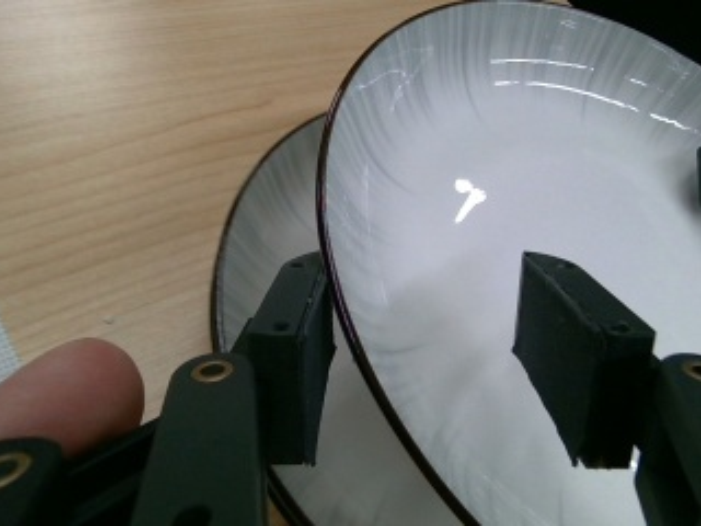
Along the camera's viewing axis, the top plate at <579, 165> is 0.182 m out.
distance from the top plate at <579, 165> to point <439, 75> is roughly 0.067 m
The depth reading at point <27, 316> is 0.144 m.
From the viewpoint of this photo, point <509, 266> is 0.165 m away.
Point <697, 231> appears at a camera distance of 0.175 m.
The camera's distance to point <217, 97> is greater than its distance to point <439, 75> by 0.045 m.
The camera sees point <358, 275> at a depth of 0.128 m.
